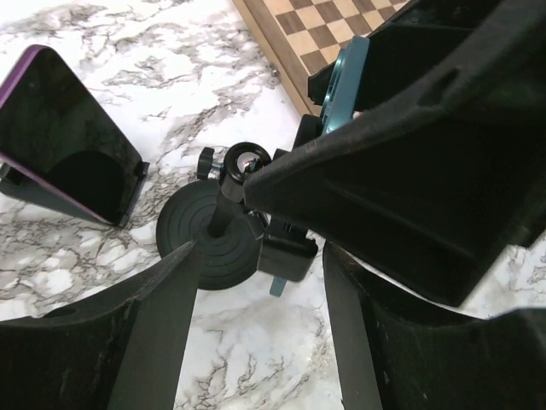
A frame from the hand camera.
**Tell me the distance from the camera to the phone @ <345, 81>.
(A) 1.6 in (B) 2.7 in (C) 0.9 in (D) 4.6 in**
D

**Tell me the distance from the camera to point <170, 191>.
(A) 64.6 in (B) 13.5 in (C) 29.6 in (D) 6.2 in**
B

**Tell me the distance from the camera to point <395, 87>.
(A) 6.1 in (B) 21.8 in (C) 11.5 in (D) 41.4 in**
A

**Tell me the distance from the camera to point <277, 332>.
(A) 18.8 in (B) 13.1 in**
B

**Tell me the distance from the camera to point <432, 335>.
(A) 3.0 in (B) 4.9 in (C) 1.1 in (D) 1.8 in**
D

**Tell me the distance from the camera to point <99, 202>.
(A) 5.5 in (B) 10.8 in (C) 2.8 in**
B

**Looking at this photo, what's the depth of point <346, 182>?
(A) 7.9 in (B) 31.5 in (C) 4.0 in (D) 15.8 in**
C

